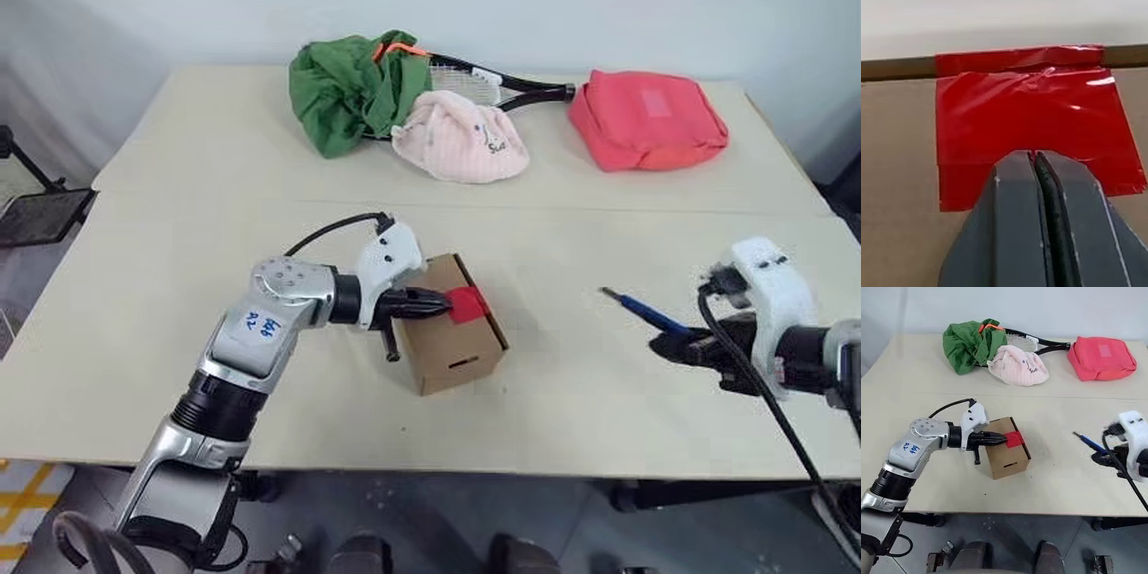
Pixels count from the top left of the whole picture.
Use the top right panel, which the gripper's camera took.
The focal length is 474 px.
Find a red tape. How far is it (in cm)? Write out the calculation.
Pixel: (1036, 114)
Endpoints: (936, 134), (1126, 116)
Size in the image = √((1126 - 936)² + (134 - 116)²) = 191 px
Actual size ≈ 4.7 cm
Distance from the camera = focal length · actual size / size in the image = 474 · 4.7 / 191 = 11.7 cm
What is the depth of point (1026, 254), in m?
0.062
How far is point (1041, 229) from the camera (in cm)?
6.6
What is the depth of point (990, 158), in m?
0.109
